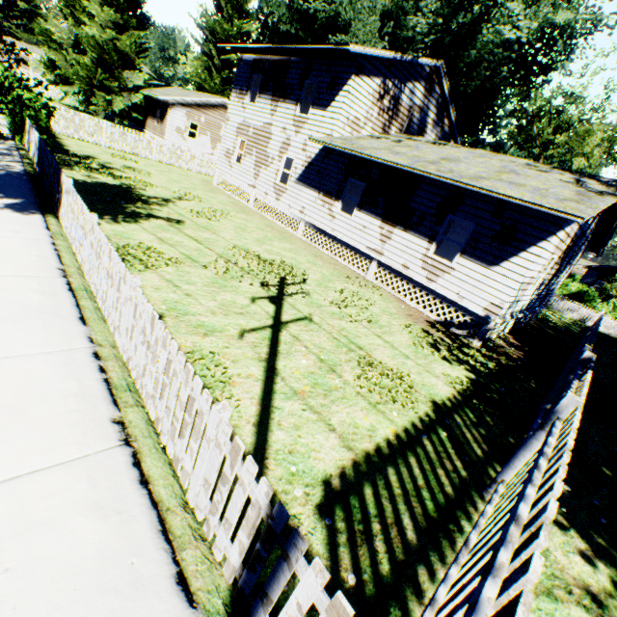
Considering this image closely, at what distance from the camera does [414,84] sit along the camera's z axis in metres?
16.0

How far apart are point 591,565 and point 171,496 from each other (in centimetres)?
549

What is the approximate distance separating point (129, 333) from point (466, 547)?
187 inches

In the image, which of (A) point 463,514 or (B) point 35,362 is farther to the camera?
(A) point 463,514

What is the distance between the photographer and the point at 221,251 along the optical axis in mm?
10258

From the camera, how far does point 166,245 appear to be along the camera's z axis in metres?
9.04

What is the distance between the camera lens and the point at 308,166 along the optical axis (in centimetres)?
1561

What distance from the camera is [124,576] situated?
240 cm

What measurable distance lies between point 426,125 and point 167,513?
21.8 meters

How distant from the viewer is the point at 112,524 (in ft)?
8.72

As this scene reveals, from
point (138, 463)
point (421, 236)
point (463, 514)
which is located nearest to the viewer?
point (138, 463)

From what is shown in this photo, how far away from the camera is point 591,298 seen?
36375 millimetres

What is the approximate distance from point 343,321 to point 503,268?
5.68 m

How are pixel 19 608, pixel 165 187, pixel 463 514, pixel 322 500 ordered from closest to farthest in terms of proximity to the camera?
pixel 19 608, pixel 322 500, pixel 463 514, pixel 165 187

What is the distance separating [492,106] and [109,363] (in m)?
34.8

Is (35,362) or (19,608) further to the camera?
(35,362)

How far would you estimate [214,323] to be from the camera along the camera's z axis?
621 cm

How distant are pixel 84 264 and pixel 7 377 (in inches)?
124

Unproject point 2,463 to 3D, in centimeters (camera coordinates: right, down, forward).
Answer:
(-276, 139, 278)

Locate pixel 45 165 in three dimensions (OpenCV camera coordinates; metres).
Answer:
(-7.88, -4.29, 9.25)

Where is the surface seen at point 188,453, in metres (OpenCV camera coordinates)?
(-1.18, 1.43, 3.04)

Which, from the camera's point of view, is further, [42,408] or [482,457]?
[482,457]

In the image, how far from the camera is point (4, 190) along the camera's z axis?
8.27m
